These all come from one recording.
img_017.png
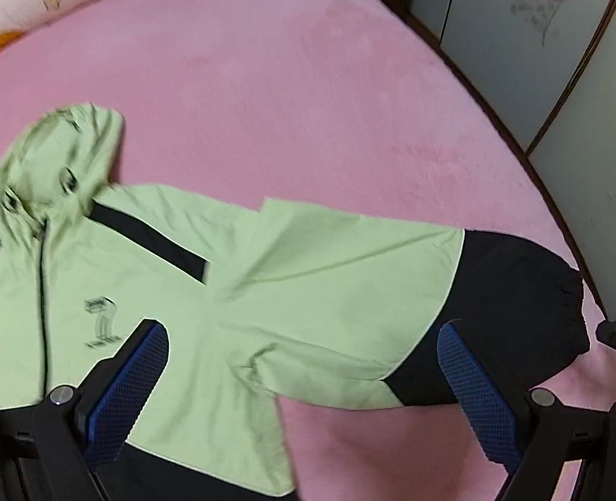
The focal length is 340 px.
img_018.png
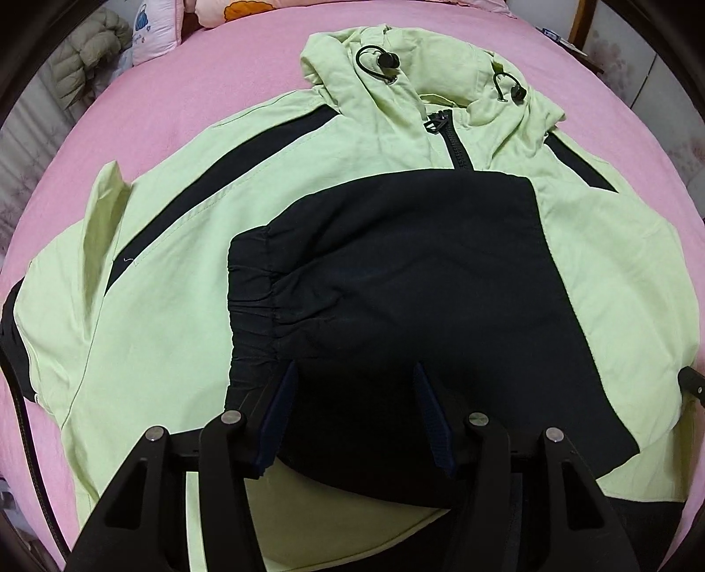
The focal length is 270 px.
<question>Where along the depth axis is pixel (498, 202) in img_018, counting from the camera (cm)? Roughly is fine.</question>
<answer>13</answer>
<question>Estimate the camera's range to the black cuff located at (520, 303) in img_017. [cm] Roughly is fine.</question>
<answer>32</answer>
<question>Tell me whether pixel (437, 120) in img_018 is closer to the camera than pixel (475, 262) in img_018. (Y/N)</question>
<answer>N</answer>
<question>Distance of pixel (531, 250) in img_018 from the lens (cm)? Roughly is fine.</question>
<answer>13</answer>
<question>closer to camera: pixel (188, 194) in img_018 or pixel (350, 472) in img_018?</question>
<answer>pixel (350, 472) in img_018</answer>
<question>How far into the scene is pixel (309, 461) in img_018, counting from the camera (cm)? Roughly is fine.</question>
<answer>10</answer>
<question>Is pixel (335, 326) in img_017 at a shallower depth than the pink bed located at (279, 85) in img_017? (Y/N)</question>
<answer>Y</answer>
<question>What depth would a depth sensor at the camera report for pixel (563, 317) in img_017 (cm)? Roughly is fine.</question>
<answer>31</answer>
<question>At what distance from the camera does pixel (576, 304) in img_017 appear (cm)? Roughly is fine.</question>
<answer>32</answer>
